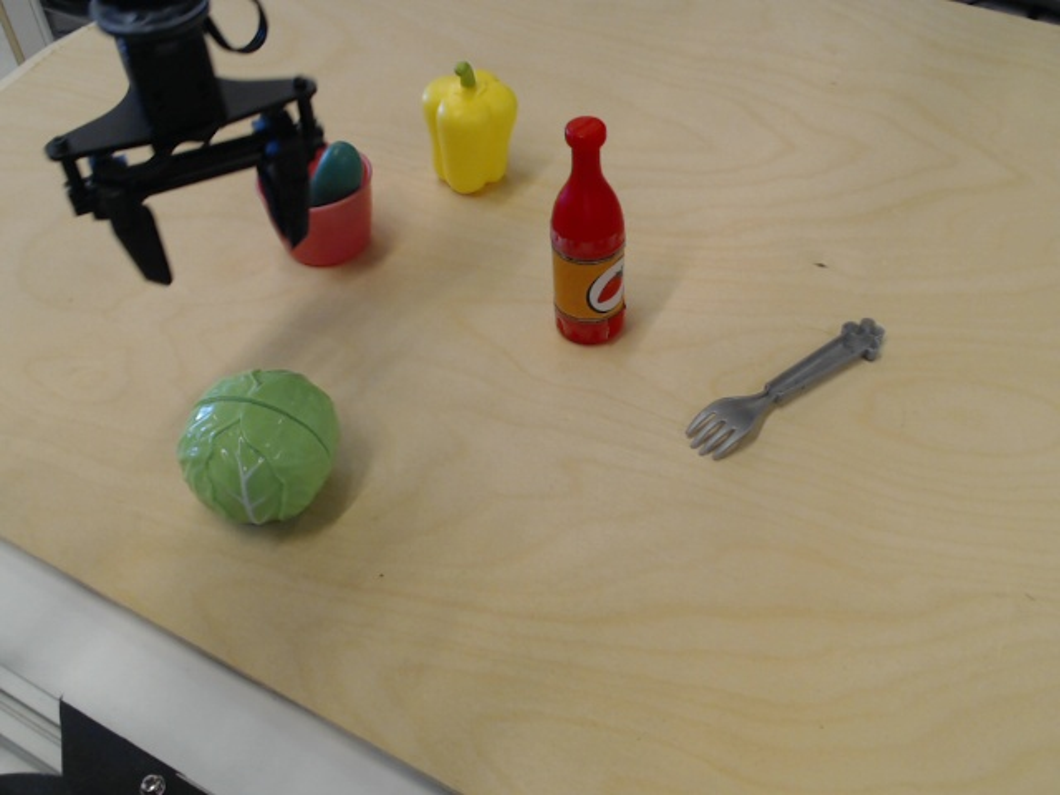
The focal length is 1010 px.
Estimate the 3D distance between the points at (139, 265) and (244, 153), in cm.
6.2
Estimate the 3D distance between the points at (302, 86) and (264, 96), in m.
0.01
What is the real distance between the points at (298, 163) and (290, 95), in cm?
2.6
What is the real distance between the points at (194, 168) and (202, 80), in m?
0.04
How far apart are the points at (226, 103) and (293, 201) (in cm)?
4.6
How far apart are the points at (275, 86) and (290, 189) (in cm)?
4.0
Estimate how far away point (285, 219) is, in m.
0.42
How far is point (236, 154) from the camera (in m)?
0.40
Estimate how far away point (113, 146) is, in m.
0.37
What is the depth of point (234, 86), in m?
0.40
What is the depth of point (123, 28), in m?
0.34
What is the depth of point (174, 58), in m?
0.36
